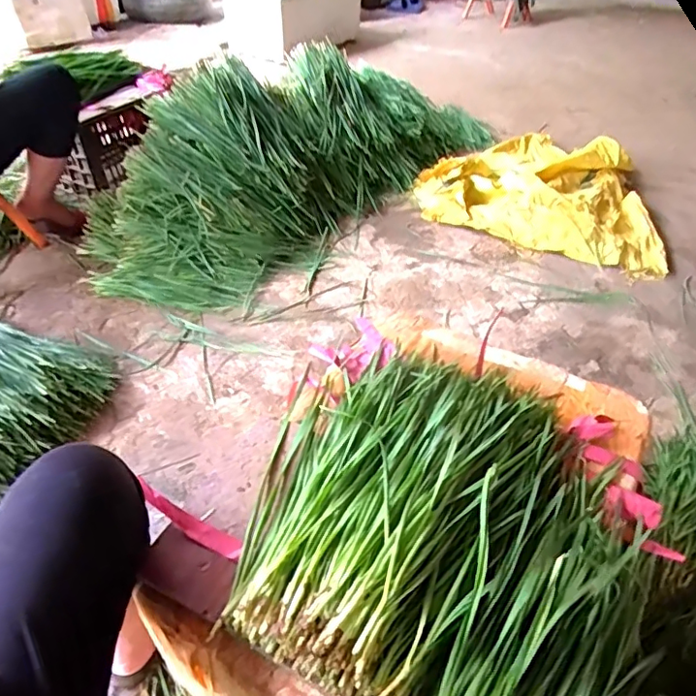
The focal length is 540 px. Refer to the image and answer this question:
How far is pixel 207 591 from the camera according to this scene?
0.545 m

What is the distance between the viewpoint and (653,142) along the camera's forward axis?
6.761 feet

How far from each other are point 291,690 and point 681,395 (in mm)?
1068

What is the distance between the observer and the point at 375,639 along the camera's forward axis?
42.3 cm

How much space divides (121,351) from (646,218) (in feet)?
5.057

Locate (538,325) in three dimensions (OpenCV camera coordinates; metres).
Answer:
(0.474, -0.057, 1.345)

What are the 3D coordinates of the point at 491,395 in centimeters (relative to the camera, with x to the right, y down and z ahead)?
(18.6, 6.2, 69.9)

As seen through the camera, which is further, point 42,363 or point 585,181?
point 585,181

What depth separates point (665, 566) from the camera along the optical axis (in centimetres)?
79.0

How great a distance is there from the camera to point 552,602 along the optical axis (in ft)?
1.545

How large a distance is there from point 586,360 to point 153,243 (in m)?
1.120

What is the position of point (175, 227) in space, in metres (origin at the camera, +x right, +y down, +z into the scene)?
(-0.448, -0.314, 1.408)

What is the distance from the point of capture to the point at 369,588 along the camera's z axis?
0.448 meters

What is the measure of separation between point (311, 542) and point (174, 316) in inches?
38.73

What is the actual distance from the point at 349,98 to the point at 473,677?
175.8cm

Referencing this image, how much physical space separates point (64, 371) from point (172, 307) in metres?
0.354

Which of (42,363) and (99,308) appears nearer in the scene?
(42,363)

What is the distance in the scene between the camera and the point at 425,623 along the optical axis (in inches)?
17.80

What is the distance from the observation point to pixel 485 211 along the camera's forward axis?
1.668 meters

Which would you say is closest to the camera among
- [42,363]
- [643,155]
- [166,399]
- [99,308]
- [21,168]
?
[42,363]

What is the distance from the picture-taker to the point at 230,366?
1238 millimetres

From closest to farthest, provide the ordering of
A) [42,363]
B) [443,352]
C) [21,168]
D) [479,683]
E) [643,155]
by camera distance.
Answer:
[479,683] < [443,352] < [42,363] < [21,168] < [643,155]

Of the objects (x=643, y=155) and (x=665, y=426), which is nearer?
(x=665, y=426)
